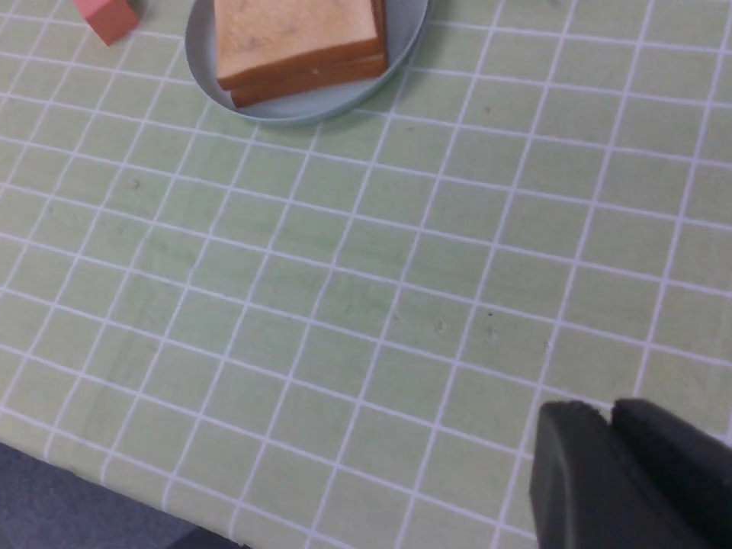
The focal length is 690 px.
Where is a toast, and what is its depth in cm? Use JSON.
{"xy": [283, 36], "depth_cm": 47.4}
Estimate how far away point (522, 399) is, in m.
0.390
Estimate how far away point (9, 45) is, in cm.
61.4
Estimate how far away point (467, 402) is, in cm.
39.8
